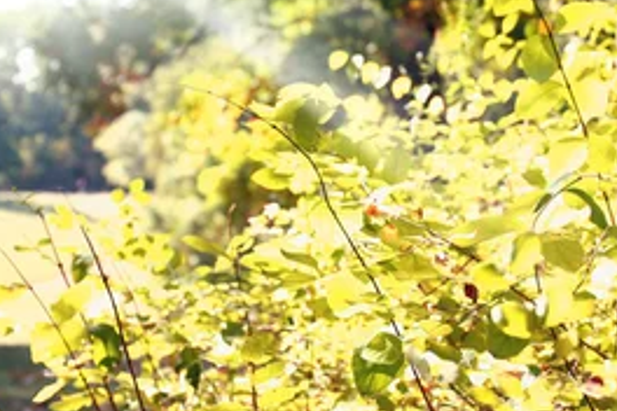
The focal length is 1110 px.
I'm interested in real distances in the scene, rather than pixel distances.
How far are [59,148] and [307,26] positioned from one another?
192ft

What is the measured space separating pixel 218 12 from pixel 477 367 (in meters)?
13.4

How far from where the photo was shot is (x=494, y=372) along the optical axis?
73.4 inches

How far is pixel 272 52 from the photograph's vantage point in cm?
1619

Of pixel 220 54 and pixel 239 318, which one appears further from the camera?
pixel 220 54

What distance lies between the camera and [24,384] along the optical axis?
1449 cm

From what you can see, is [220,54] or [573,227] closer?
[573,227]

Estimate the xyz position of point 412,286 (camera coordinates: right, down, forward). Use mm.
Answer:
(188, 146, 2010)

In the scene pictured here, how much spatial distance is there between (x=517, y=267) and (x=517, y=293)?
0.41 m

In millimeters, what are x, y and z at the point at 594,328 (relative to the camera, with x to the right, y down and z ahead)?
(534, 229, 2073)

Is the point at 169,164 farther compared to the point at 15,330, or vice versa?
the point at 169,164

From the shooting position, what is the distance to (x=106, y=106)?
51.3 ft

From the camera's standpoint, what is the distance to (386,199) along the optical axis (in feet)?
6.78

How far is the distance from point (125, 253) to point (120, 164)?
2917 centimetres

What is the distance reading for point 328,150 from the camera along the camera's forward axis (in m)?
2.09

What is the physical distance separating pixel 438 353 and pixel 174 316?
1.85 meters

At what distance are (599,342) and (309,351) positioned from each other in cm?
99

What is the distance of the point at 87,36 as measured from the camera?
581 inches

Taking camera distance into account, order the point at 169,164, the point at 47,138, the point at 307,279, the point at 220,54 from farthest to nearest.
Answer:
the point at 47,138 > the point at 169,164 > the point at 220,54 > the point at 307,279

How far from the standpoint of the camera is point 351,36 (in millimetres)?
13576

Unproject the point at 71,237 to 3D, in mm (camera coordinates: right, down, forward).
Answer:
(-738, 98, 3448)

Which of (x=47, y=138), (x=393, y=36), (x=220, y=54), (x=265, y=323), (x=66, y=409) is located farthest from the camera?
(x=47, y=138)

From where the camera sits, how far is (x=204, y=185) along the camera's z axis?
96.5 inches
